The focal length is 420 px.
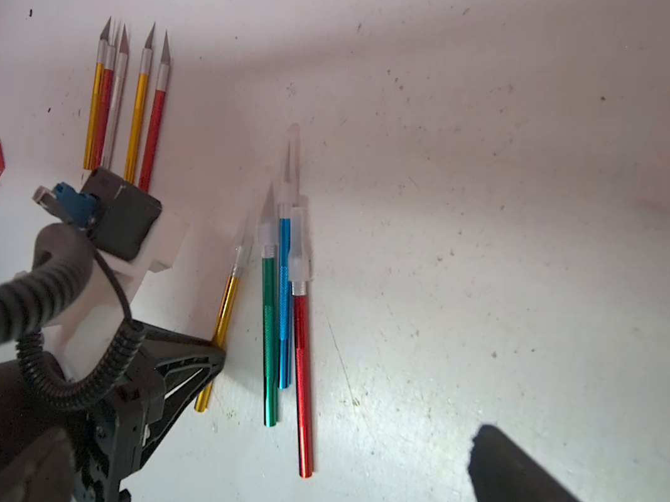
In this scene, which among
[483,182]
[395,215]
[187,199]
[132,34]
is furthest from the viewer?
[132,34]

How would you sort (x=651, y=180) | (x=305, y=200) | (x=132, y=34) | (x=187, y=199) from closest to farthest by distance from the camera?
(x=651, y=180)
(x=305, y=200)
(x=187, y=199)
(x=132, y=34)

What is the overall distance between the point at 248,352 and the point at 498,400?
5.75 inches

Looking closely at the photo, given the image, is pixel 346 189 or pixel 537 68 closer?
pixel 537 68

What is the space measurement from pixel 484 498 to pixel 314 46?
8.89 inches

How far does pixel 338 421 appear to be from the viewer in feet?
0.801

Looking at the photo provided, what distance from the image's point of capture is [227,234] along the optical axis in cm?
28.4

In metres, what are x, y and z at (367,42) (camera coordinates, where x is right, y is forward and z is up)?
(0.017, 0.233, 0.109)

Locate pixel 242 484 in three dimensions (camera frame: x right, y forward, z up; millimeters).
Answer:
(-61, 277, -138)

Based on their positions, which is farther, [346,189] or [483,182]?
[346,189]

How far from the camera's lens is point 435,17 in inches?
8.45

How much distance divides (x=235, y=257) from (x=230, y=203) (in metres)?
0.035

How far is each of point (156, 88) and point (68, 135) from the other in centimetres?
15.1

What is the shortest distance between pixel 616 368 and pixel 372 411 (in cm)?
10.8

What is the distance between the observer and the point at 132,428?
0.190m

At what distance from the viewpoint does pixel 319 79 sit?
0.247 m

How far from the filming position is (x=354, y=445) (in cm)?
23.9

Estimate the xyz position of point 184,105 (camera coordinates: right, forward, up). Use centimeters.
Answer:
(-11.8, 30.6, 10.5)

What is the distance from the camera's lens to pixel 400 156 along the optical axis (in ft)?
0.736

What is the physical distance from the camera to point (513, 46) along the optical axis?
198 millimetres

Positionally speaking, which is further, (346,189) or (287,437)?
(287,437)

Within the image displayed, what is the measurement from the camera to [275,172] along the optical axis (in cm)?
26.3

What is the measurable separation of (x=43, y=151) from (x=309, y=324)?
0.373 meters
